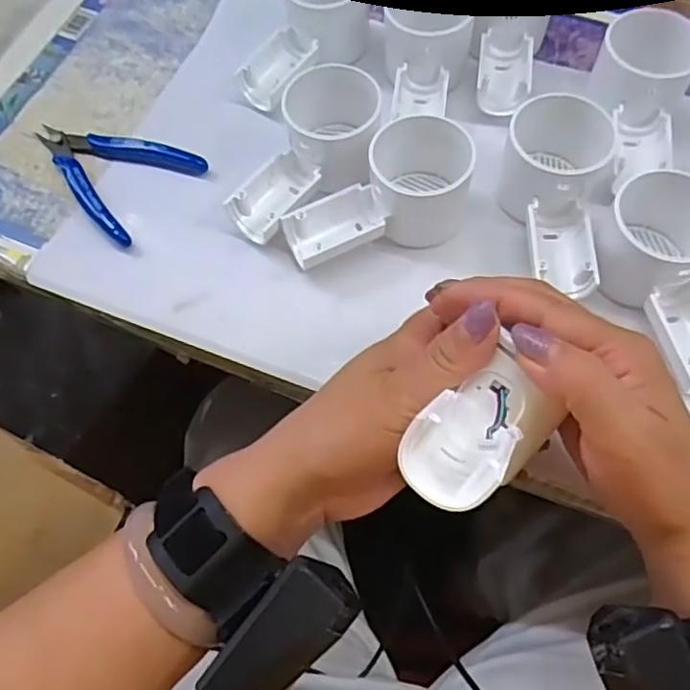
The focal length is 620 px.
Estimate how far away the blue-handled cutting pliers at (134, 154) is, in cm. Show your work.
Edges: (37, 138), (129, 234)
True span across the view ≈ 8.9 cm
Apparent span = √((129 − 37)² + (234 − 138)²) = 133 px
Depth = focal length × true span ÷ apparent span = 620 × 8.9 ÷ 133 = 41.5 cm
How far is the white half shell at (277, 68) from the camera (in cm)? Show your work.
Edges: (316, 38), (255, 107)
True span across the view ≈ 6.5 cm
Apparent span = √((316 − 255)² + (107 − 38)²) = 92 px
Depth = focal length × true span ÷ apparent span = 620 × 6.5 ÷ 92 = 43.8 cm
